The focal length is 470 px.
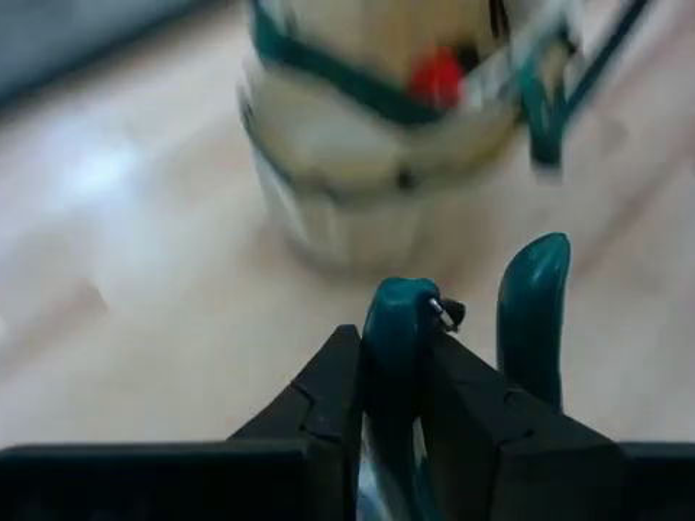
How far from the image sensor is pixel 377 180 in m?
0.238

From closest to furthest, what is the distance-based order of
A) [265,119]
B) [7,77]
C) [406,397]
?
[406,397]
[265,119]
[7,77]

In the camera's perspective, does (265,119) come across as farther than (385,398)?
Yes

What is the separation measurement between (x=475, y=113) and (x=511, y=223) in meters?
0.118

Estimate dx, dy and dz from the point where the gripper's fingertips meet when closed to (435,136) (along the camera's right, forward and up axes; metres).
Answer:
(0.033, 0.118, 0.080)

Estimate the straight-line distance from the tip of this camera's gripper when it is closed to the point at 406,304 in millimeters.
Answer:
21

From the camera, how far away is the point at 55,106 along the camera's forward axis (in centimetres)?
38.5

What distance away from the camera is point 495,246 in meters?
0.314

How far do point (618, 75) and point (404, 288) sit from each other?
16.32 inches

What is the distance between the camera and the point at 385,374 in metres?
0.092

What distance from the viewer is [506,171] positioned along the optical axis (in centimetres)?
34.8

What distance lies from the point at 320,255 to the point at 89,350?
15.0cm

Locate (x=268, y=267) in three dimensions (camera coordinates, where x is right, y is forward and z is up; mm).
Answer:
(-51, 305, -4)

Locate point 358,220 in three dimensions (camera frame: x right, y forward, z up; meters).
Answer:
(0.006, 0.258, 0.022)

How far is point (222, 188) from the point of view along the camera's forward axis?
1.113 ft

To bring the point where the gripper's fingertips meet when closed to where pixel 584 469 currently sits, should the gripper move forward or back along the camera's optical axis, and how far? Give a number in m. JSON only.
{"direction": "back", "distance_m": 0.068}

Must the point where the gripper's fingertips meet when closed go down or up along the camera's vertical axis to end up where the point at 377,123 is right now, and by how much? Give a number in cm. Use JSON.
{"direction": "up", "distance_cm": 8.5}

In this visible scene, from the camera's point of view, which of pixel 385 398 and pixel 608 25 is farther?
pixel 608 25

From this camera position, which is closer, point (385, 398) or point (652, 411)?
point (385, 398)

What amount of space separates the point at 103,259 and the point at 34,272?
44 mm

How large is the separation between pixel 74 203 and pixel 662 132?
450 millimetres

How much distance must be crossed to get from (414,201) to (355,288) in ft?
0.236

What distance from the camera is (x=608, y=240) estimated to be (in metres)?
0.317

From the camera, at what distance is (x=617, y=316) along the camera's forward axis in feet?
0.946

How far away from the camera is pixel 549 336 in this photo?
0.115m

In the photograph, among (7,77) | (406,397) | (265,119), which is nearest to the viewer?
(406,397)

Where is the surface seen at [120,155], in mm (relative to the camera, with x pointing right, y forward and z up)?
(-173, 356, 80)
